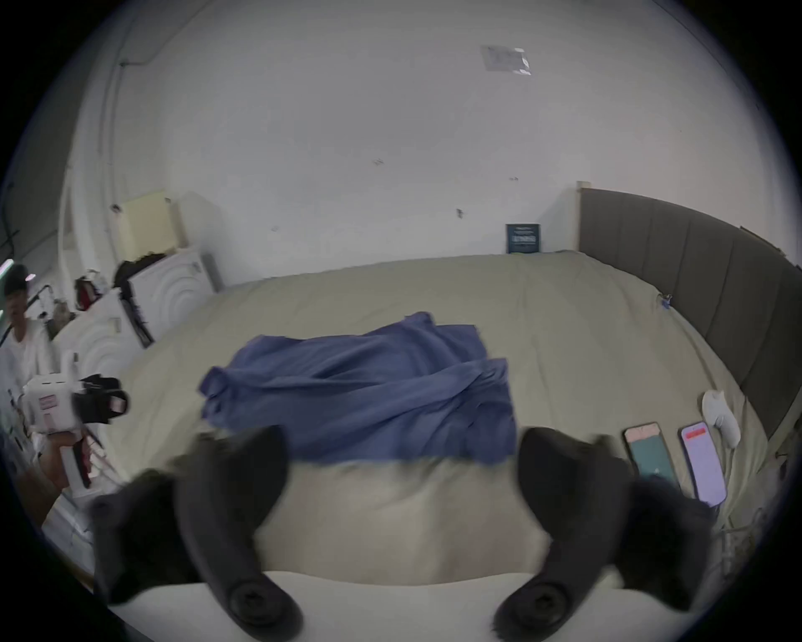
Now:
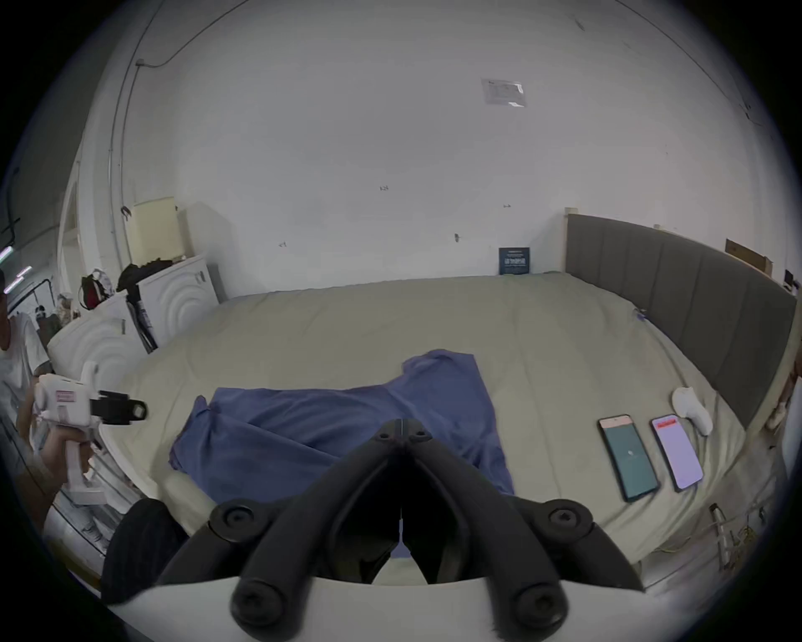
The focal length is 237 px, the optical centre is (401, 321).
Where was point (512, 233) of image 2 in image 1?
[520, 209]
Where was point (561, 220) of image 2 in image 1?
[573, 195]
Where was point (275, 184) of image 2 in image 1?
[265, 167]
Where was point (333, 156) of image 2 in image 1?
[323, 133]
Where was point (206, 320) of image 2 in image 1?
[200, 312]
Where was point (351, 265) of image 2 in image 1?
[347, 247]
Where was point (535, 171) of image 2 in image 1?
[543, 142]
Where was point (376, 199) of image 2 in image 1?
[371, 175]
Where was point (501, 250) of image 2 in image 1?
[509, 226]
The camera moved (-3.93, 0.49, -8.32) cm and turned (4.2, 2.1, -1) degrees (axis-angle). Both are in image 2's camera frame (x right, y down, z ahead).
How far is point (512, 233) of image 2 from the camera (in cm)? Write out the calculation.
Same point in image 1: (520, 209)
Lens distortion: too large to triangulate
Depth ≈ 108.4 cm
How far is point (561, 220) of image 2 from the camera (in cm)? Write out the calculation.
Same point in image 1: (573, 195)
Lens distortion: too large to triangulate
Depth ≈ 100.2 cm
